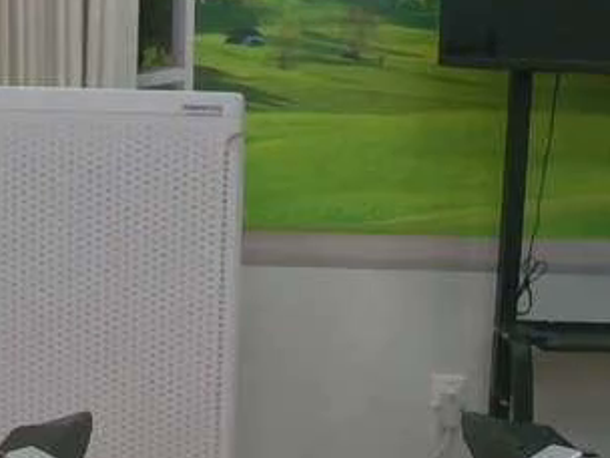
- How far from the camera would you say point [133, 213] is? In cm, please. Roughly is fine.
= 140
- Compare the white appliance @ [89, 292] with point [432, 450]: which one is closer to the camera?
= white appliance @ [89, 292]
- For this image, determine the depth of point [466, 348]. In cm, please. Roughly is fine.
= 199
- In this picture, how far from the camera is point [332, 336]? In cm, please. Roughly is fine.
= 197
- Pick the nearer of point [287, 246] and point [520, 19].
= point [520, 19]
